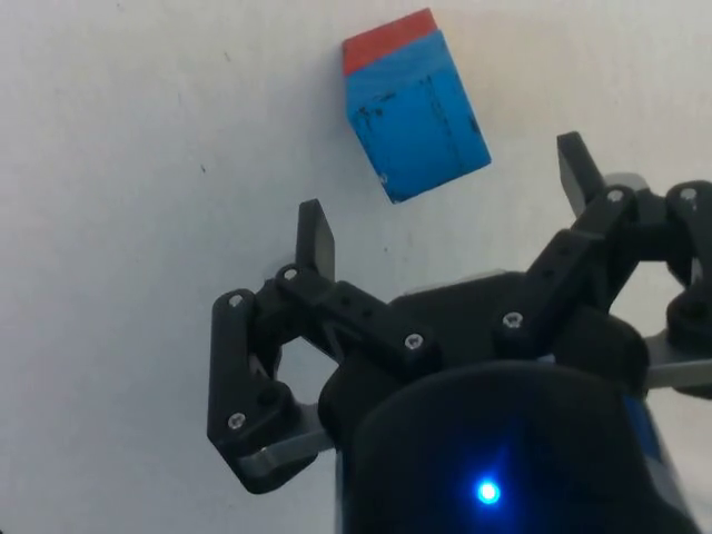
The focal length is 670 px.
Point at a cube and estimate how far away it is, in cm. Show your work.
Location: (408, 110)
Opposite edges: (353, 128), (462, 86)
Size in pixels = sqrt((462 - 353)^2 + (128 - 86)^2) = 117 px
Physical size: about 4.9 cm
Distance = focal length * physical size / size in pixels = 670 * 4.9 / 117 = 28.1 cm
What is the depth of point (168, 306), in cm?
46.5
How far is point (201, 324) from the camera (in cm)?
47.4
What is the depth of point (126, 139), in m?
0.399
